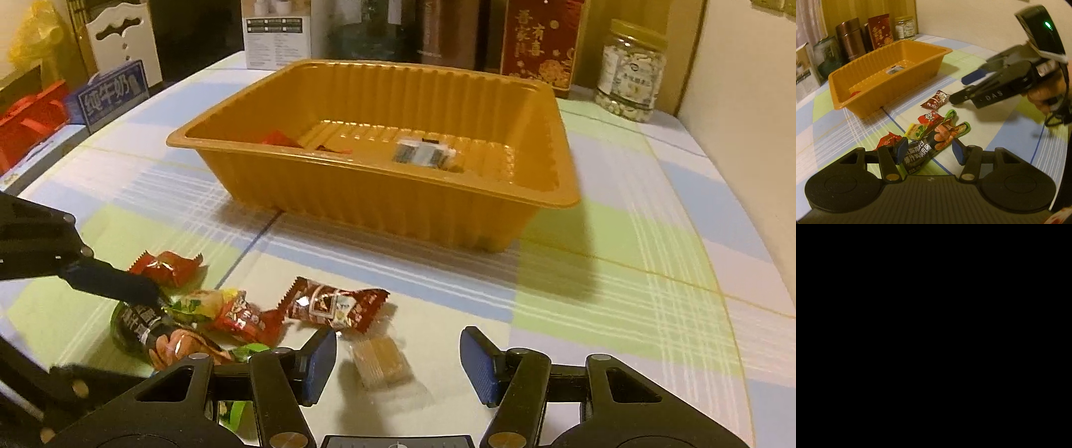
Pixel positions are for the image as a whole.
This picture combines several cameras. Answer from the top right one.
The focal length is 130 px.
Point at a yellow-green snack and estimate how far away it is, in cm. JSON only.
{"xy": [915, 132], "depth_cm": 18.2}
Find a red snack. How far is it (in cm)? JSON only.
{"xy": [930, 119], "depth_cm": 19.1}
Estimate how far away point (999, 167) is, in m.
0.063
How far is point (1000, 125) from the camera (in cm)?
19.0
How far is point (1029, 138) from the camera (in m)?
0.163
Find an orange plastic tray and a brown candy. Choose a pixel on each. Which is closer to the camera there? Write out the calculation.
Orange plastic tray: at (853, 103), depth: about 17.9 cm
Brown candy: at (936, 102), depth: about 22.4 cm
Comparison: 17.9 < 22.4
Closer: orange plastic tray
